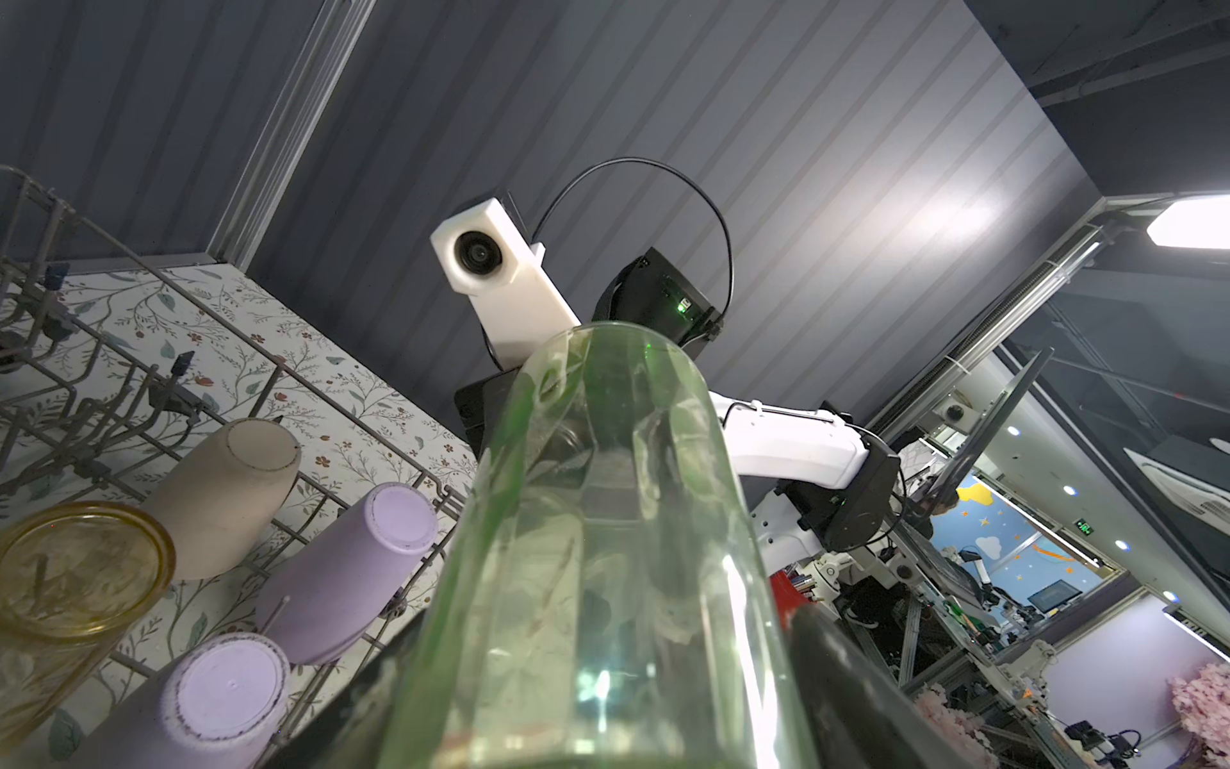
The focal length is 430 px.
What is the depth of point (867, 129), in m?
0.628
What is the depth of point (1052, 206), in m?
0.654
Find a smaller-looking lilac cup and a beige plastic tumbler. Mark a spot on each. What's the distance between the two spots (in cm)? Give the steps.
Smaller-looking lilac cup: pixel (339, 580), depth ≈ 31.5 cm
Beige plastic tumbler: pixel (215, 500), depth ≈ 30.2 cm
Offset across the image ≈ 9.8 cm
Depth offset = 31.5 - 30.2 = 1.3 cm
Straight-line distance = sqrt(offset across the image^2 + depth offset^2) = sqrt(9.8^2 + 1.3^2) = 9.9 cm
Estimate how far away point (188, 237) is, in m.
0.631
